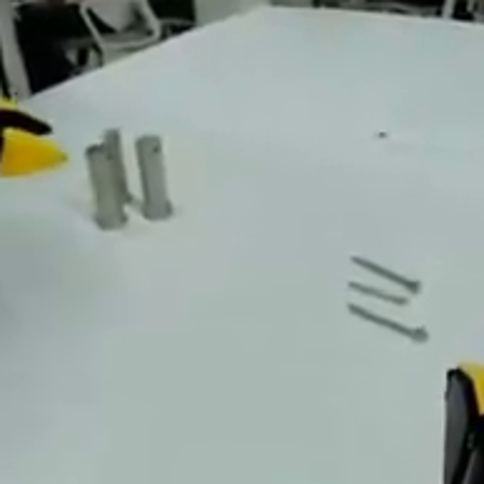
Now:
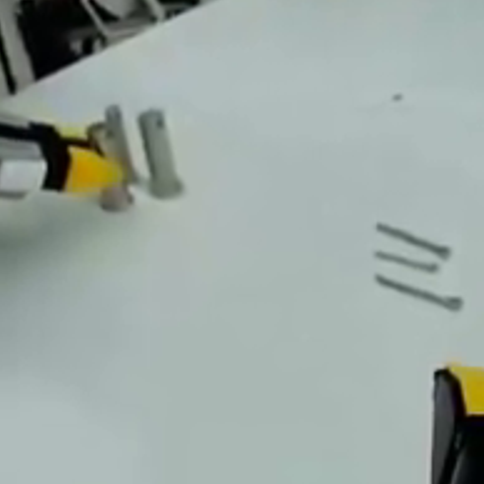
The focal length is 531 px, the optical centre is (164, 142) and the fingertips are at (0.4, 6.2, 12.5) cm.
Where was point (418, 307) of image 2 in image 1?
[387, 336]
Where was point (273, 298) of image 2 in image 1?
[253, 320]
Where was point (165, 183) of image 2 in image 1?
[157, 205]
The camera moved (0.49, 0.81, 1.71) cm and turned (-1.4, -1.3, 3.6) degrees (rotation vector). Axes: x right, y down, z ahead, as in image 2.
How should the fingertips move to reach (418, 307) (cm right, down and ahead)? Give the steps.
Match in image 1: (387, 336)
Lens distortion: too large to triangulate
Depth ≈ 24.1 cm
Right of the camera ≈ 13.1 cm
Down from the camera ≈ 8.5 cm
From the fingertips = (right, down, depth) - fingertips = (13.1, 8.5, 24.1) - (0.4, 6.2, 12.5) = (12.7, 2.3, 11.6) cm
Is that point where the fingertips would close? no
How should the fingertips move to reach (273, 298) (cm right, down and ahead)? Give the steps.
Match in image 1: (253, 320)
Lens distortion: too large to triangulate
Depth ≈ 27.4 cm
Right of the camera ≈ 5.9 cm
Down from the camera ≈ 8.4 cm
From the fingertips = (right, down, depth) - fingertips = (5.9, 8.4, 27.4) - (0.4, 6.2, 12.5) = (5.5, 2.2, 14.9) cm
Is that point where the fingertips would close? no
